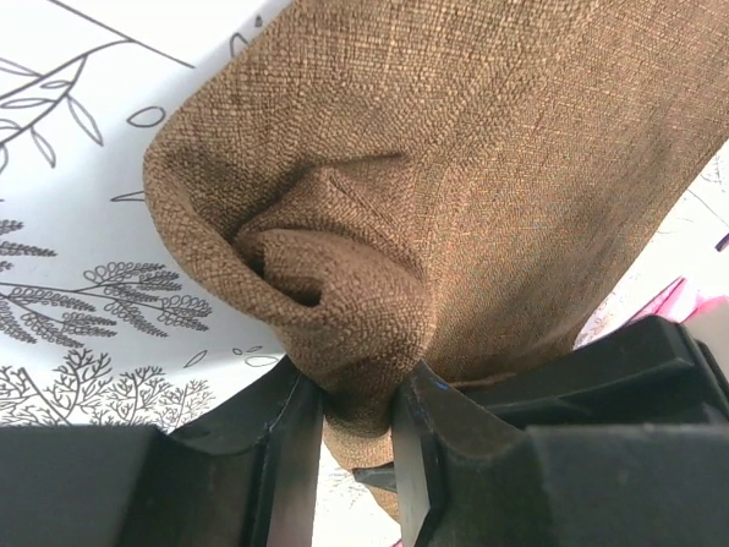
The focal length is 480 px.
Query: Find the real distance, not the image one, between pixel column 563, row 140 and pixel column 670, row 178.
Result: 0.087 metres
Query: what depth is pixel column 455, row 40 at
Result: 0.108 metres
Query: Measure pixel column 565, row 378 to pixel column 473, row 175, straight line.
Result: 0.091 metres
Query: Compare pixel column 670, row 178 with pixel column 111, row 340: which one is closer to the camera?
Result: pixel column 111, row 340
